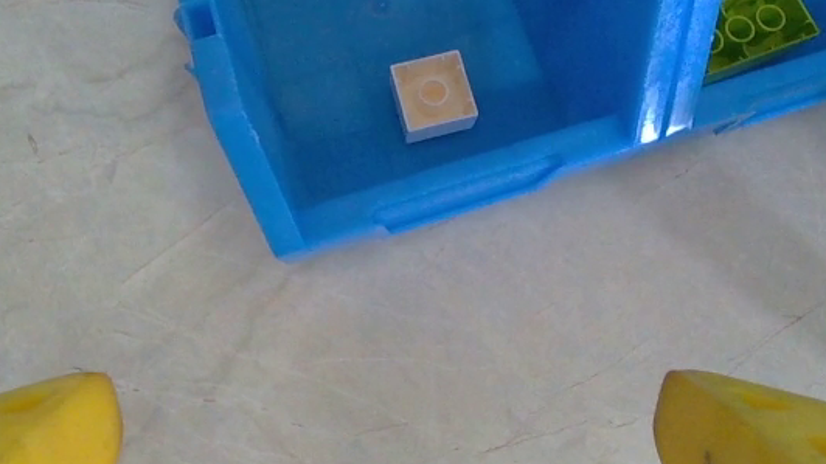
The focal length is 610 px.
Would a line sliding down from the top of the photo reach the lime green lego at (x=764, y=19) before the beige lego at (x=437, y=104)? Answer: Yes
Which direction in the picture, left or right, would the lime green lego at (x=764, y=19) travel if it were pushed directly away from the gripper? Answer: Right
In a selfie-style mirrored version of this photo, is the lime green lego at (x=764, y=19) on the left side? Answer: Yes
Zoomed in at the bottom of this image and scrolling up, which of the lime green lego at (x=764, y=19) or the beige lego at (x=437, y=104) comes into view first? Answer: The beige lego
